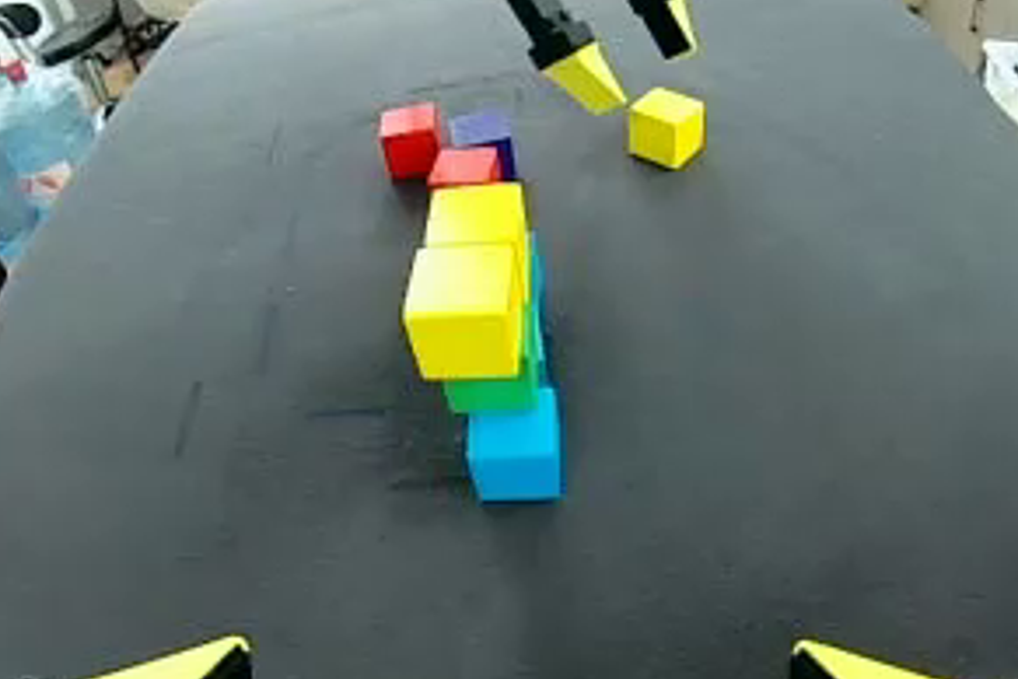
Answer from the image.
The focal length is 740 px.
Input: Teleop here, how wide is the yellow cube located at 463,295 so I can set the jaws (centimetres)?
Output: 3
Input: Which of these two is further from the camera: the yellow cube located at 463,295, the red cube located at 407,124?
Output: red cube
